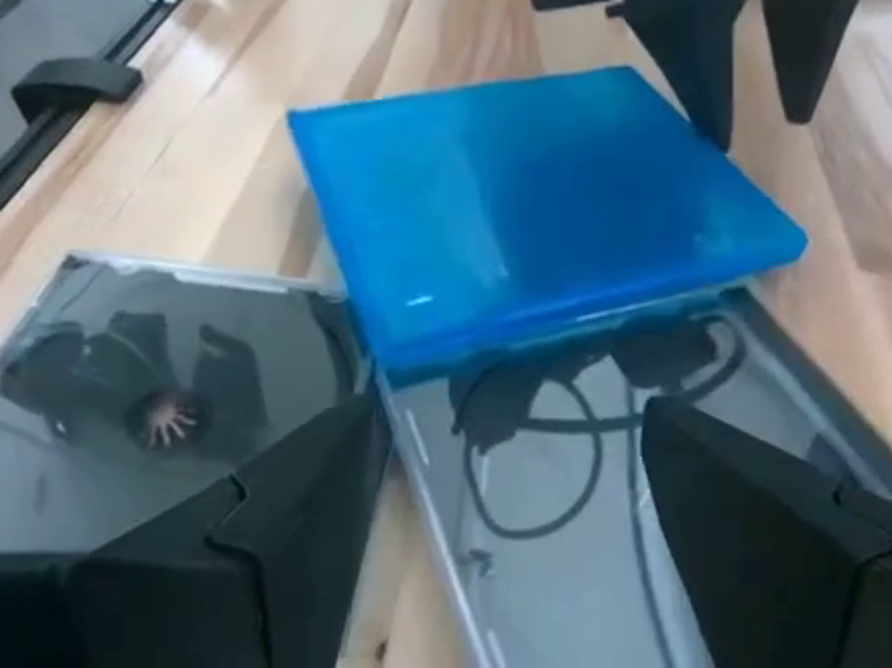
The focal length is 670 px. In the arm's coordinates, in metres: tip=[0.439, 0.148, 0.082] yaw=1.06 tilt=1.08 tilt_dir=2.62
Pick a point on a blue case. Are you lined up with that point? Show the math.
Blue case: pixel (539, 212)
Going straight down, the gripper lands at: (481, 602)
Error right in the picture: about 0.023 m
Error up in the picture: about 0.131 m
Picture right, in the arm's axes = (cos(yaw), sin(yaw)) = (cos(1.06), sin(1.06)) = (0.489, 0.872)
Picture up, in the arm's axes = (-sin(yaw), cos(yaw)) = (-0.872, 0.489)
Move = error right * picture right + error up * picture up = 0.023 * (0.489, 0.872) + 0.131 * (-0.872, 0.489) = (-0.103, 0.084) m
Target = tip + move = (0.439, 0.148) + (-0.103, 0.084) = (0.336, 0.232) m
Distance to move = sqrt((-0.103)^2 + 0.084^2) = 0.133 m
Lined up (within 0.02 m)? 0.133 >= 0.02, so no
